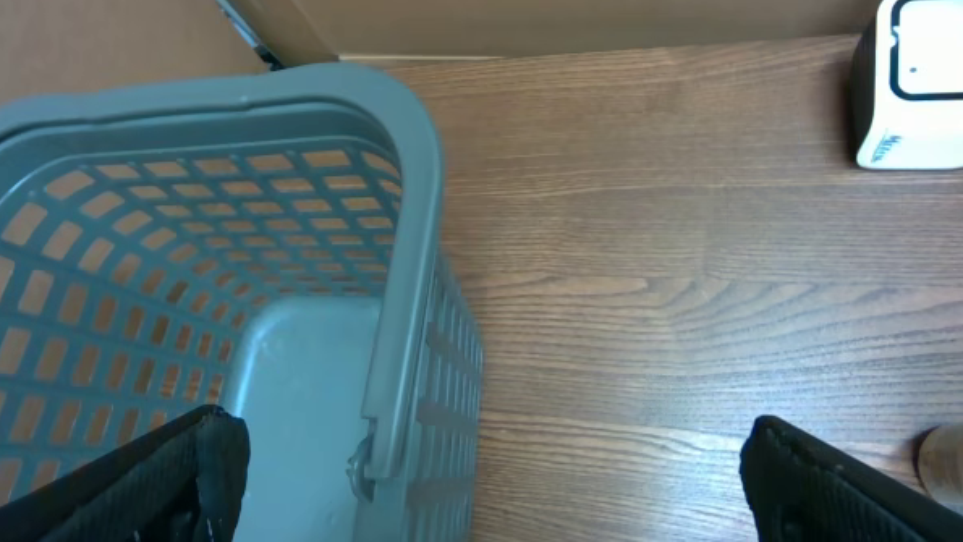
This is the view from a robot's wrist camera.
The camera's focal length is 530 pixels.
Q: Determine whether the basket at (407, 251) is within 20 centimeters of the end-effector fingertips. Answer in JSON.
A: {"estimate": true}
